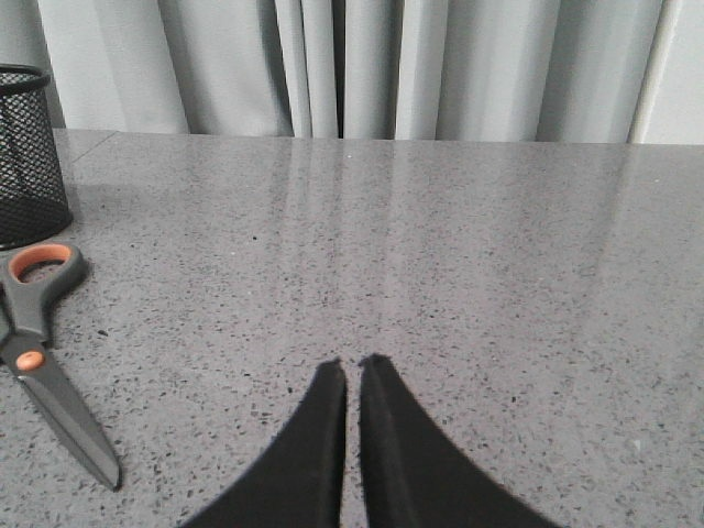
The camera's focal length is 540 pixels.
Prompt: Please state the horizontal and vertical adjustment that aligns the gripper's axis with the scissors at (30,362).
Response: 13.7cm left, then 5.3cm down

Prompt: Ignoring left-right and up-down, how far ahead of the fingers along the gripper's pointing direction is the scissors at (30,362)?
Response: 10.2cm

